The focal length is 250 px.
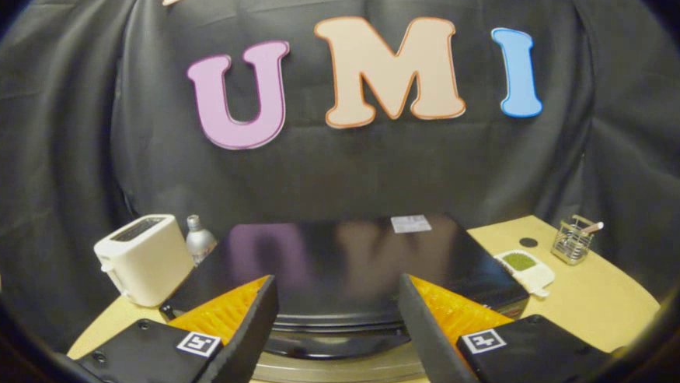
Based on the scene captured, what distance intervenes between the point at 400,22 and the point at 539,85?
481 mm

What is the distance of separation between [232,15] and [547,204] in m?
1.203

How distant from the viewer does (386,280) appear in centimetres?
22.1

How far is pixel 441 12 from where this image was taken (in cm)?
47.8

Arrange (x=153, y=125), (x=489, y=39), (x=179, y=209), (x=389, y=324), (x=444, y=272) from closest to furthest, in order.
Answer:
(x=389, y=324), (x=444, y=272), (x=489, y=39), (x=153, y=125), (x=179, y=209)

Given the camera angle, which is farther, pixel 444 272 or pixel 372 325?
pixel 444 272

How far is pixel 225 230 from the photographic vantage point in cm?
72.8

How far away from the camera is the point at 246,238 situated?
0.319 m

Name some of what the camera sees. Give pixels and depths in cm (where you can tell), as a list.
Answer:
- clear cup (573, 239)
- table (602, 308)
- white sticker (411, 223): 33.2 cm
- grey bottle (200, 238): 40.9 cm
- white toaster (143, 260): 38.1 cm
- silver strip (337, 370)

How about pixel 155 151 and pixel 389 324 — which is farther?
pixel 155 151

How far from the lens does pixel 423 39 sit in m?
0.506

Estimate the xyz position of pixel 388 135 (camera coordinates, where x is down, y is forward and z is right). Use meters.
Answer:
(-0.159, 0.606, 0.119)

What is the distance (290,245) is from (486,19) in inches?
32.09

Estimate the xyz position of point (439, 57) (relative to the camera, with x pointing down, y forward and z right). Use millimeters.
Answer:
(-382, 523, 251)

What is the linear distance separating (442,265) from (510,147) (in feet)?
1.927

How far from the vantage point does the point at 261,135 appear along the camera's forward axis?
0.621 m

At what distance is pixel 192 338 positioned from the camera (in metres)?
0.066

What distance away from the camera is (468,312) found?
9.4 centimetres
